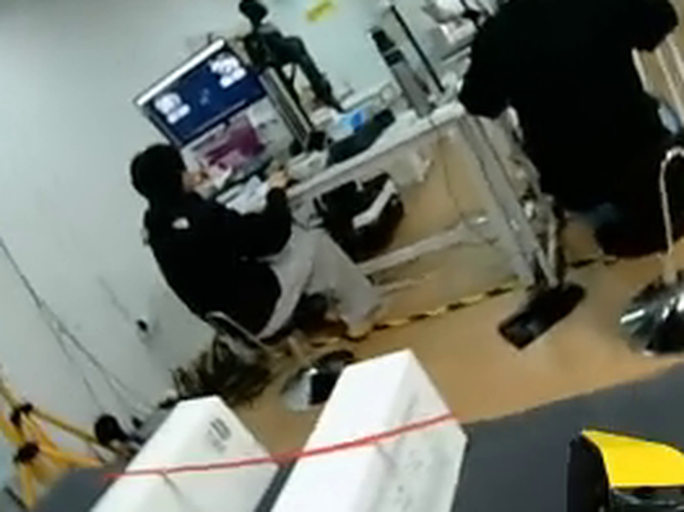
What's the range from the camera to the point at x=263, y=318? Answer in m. 2.02
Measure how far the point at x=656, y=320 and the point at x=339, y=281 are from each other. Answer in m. 1.30
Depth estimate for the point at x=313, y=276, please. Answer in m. 2.26
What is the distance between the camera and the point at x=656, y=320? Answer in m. 1.41
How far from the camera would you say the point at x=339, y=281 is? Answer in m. 2.31
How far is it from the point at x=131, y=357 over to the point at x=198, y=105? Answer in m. 1.44
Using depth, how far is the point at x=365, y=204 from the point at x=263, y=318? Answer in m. 1.56
